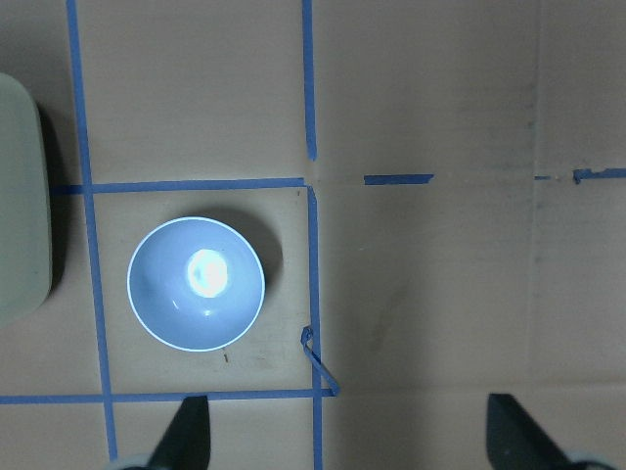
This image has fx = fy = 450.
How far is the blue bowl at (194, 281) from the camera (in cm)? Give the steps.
Physical size ≈ 13.5 cm
Edge pixels: (127, 284), (264, 284)
Size in pixels = 264 - 127 = 137 px
Distance = focal length · physical size / size in pixels = 450 · 13.5 / 137 = 44.3 cm
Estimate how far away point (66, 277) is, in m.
0.493
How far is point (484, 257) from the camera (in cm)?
48.9
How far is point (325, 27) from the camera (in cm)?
45.7
